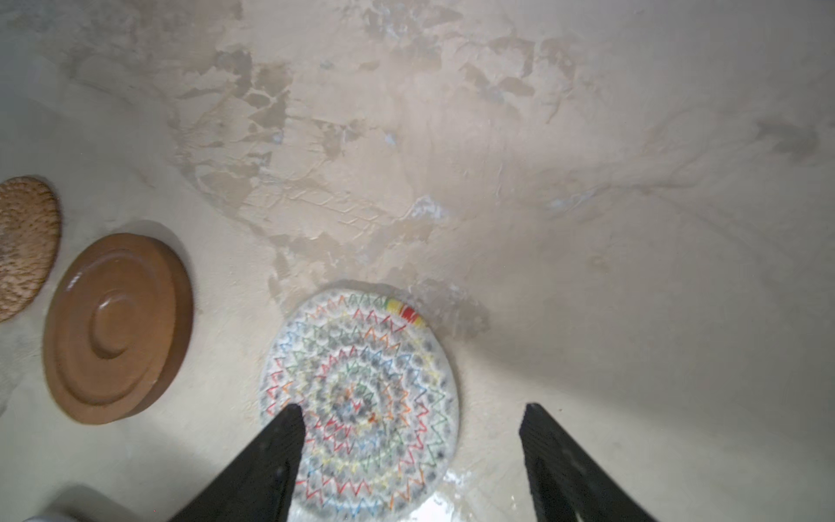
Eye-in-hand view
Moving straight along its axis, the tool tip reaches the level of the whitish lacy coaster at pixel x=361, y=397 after 3.9 cm.
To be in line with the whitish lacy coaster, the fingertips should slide 2.4 cm to the left.
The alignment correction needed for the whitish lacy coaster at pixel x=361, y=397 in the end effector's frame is 2.4 cm to the left and 3.6 cm down.
